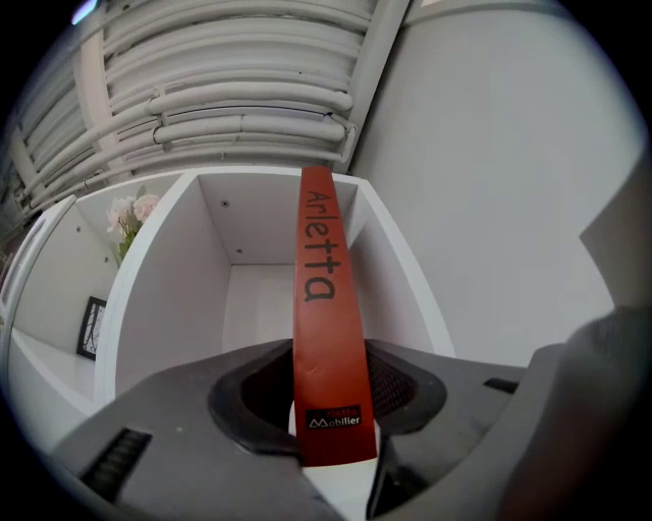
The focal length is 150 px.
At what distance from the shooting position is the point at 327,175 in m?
0.148

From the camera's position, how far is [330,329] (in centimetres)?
8.5

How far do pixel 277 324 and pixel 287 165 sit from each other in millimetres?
912

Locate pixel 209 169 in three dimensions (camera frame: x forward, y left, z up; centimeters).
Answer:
(18.6, 18.5, 14.3)

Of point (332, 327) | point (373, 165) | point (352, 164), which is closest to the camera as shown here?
point (332, 327)

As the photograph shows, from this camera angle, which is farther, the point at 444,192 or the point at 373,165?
the point at 373,165

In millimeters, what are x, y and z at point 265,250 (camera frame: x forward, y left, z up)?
(342, 143, 22)

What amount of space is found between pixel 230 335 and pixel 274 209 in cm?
27.1

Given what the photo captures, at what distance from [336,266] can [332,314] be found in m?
0.032

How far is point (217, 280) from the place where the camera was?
0.273 metres

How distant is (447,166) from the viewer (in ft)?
1.214

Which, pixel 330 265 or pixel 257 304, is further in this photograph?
pixel 257 304

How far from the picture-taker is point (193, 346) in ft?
0.520

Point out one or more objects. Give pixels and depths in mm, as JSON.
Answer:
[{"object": "red book", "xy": [320, 305], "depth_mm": 92}]

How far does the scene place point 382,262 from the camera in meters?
0.190

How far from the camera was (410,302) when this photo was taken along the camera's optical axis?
144mm

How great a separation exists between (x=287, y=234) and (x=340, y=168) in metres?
0.920

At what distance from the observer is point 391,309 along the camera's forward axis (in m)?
0.170
